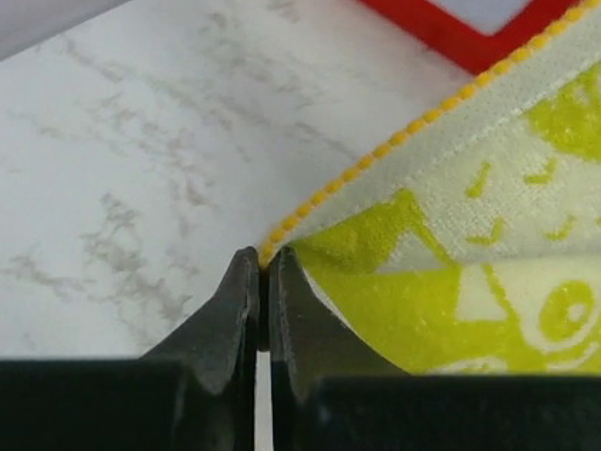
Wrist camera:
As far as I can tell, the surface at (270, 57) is 66.2 cm from the camera.
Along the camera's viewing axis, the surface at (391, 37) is 68.3 cm out.
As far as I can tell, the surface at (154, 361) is 3.6 cm from the camera.
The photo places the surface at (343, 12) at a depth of 69.0 cm.
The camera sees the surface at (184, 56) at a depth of 65.4 cm.
